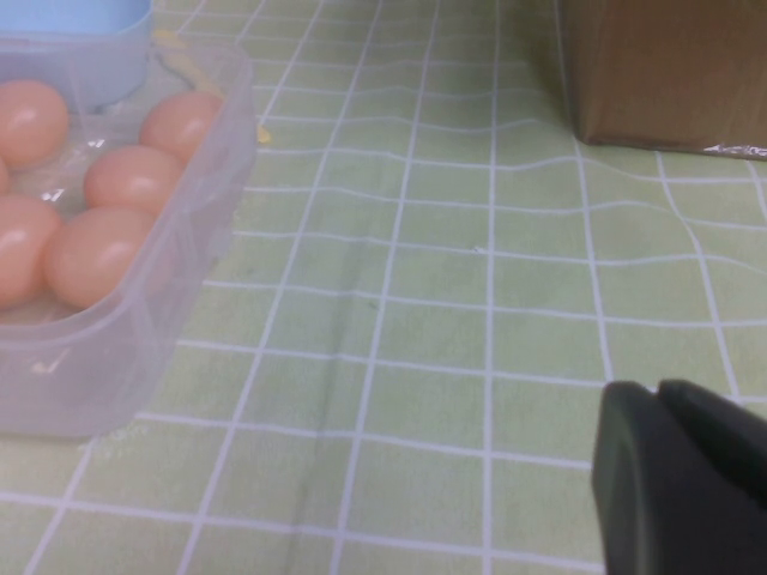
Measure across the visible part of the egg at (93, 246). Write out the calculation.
True size ≈ 4.3 cm
Opposite edges: (62, 301), (116, 208)
Size in pixels = √((116 − 62)² + (301 − 208)²) = 108 px
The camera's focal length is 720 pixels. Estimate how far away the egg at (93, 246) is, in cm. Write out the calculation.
Depth = focal length × true size ÷ size in pixels = 720 × 4.3 ÷ 108 = 28.7 cm
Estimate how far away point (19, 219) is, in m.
0.297
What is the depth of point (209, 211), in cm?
31.8
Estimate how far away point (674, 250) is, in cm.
33.7
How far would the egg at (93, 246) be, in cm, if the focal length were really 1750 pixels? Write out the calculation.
Depth = focal length × true size ÷ size in pixels = 1750 × 4.3 ÷ 108 = 69.7 cm
